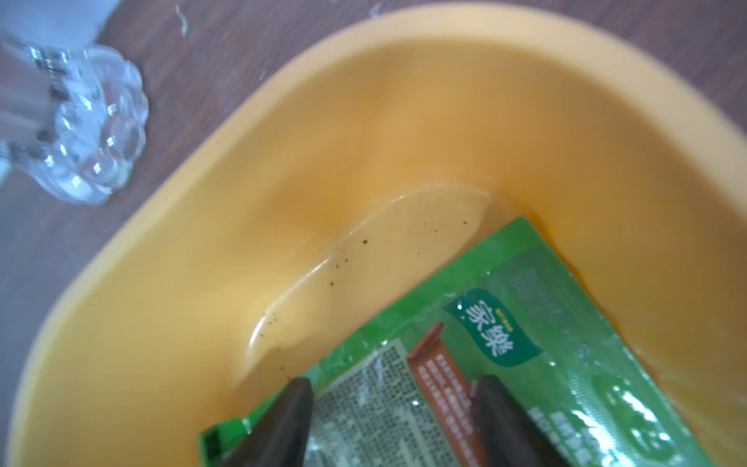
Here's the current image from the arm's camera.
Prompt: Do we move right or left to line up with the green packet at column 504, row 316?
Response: right

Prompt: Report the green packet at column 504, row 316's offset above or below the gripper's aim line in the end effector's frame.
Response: up: 0.9 inches

